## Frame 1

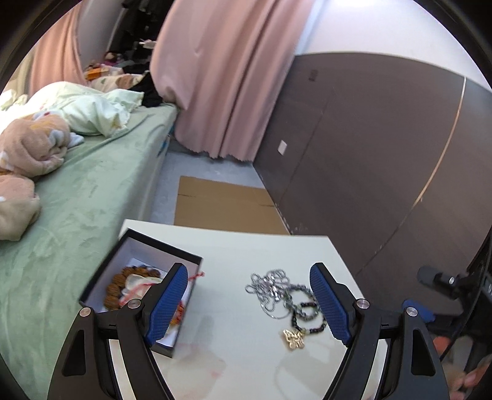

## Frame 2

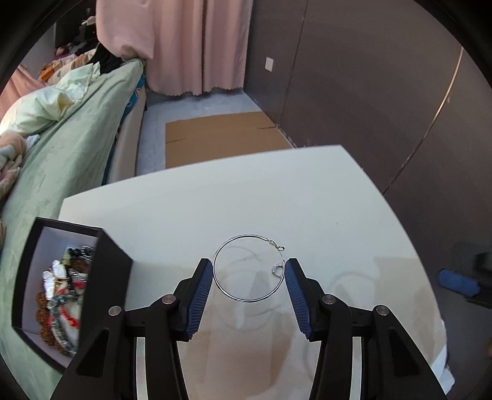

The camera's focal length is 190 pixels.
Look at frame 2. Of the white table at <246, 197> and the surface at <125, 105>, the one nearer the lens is the white table at <246, 197>.
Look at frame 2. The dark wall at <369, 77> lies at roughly 407 millimeters from the camera.
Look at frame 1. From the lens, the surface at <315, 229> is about 943 millimeters away.
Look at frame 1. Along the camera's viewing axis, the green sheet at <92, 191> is 295 millimeters out.
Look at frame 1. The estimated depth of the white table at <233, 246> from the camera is 323 millimeters.
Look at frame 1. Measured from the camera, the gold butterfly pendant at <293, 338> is 212 millimeters away.
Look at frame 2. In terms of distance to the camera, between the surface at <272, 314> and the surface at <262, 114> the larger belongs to the surface at <262, 114>.
